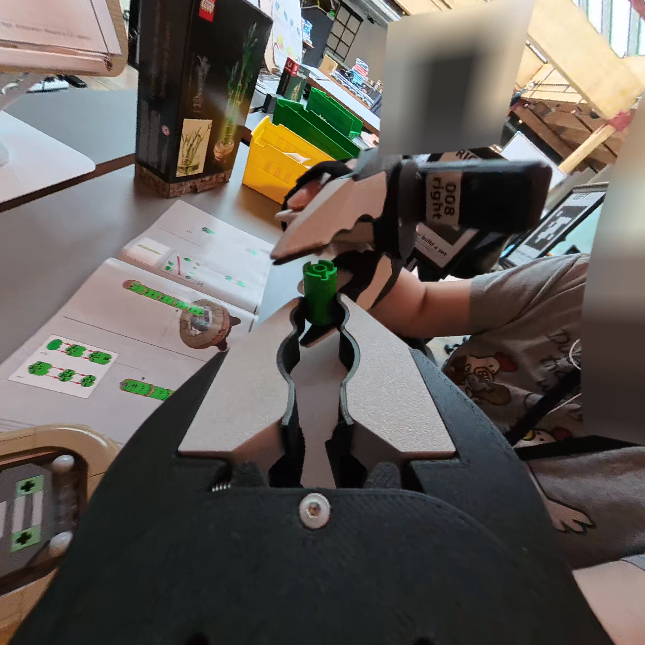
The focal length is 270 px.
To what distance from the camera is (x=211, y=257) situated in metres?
0.40

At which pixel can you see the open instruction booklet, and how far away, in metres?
[139, 314], 0.285 metres

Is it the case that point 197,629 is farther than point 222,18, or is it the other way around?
point 222,18

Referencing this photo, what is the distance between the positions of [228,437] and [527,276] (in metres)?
0.47

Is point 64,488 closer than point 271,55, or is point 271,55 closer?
point 64,488

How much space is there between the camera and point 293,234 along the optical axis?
0.13 metres

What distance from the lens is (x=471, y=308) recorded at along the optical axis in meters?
0.43

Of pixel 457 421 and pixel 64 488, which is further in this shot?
pixel 64 488

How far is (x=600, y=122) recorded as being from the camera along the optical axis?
16.263ft

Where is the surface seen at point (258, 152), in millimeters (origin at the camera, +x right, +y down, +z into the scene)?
(-130, -347, 550)

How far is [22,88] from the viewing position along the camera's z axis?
1.044 ft

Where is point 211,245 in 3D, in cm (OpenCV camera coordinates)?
(-17.2, -11.9, 42.0)

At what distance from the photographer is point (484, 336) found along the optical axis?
0.44 metres

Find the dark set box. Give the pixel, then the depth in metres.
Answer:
[188, 104], 0.367 metres

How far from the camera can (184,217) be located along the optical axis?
0.43m

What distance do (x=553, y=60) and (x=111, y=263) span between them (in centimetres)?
709.2

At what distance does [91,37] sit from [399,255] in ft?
1.37

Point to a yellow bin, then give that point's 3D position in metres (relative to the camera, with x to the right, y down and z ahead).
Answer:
[275, 164], at (-0.098, -0.333, 0.568)

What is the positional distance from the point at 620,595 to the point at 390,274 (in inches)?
12.15

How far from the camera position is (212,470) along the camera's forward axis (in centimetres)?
6.0
